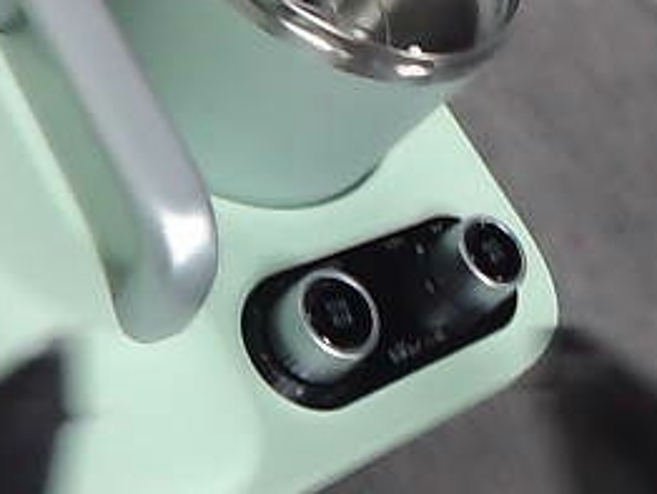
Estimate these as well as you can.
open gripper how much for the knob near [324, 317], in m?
0.038 metres

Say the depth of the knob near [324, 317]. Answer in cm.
37.3 centimetres

